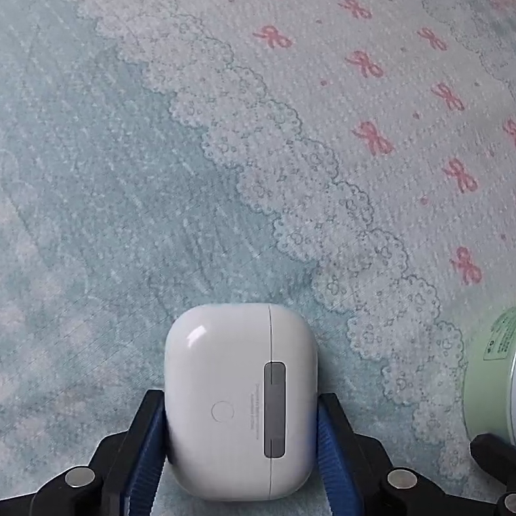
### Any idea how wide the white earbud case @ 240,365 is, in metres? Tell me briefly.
To fit around the white earbud case @ 240,365, the fingers should spread 0.041 m.

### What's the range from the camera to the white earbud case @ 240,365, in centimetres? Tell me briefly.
Measured from the camera, the white earbud case @ 240,365 is 10.5 cm away.

